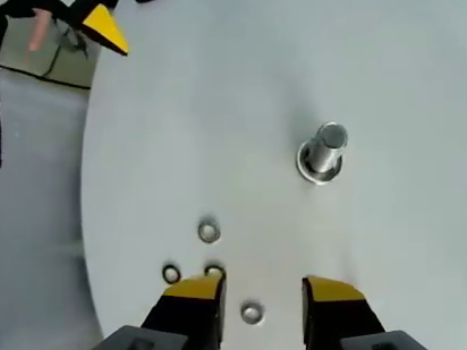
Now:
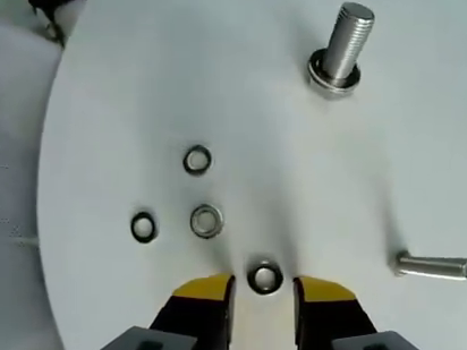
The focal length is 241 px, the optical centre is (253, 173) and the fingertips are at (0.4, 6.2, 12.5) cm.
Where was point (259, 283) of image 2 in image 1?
[249, 316]
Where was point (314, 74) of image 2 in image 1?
[302, 169]
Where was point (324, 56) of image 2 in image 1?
[309, 156]
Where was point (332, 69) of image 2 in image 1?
[316, 167]
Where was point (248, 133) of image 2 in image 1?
[246, 213]
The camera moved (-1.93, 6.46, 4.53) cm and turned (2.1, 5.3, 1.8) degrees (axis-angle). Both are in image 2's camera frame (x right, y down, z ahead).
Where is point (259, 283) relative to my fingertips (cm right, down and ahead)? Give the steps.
Same point in image 1: (249, 316)
Lens distortion: too large to triangulate
Estimated depth ≈ 12.1 cm
Right of the camera ≈ 0.3 cm
Down from the camera ≈ 6.0 cm
Offset = (right, down, depth) - fingertips = (0.3, 6.0, 12.1) - (0.4, 6.2, 12.5) = (-0.1, -0.2, -0.4) cm
Would the fingertips close on that exact spot? yes
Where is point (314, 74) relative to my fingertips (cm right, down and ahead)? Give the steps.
Same point in image 1: (302, 169)
Lens distortion: too large to triangulate
Estimated depth ≈ 14.0 cm
Right of the camera ≈ 3.8 cm
Down from the camera ≈ -6.3 cm
Offset = (right, down, depth) - fingertips = (3.8, -6.3, 14.0) - (0.4, 6.2, 12.5) = (3.4, -12.5, 1.5) cm
Would the fingertips close on that exact spot? no
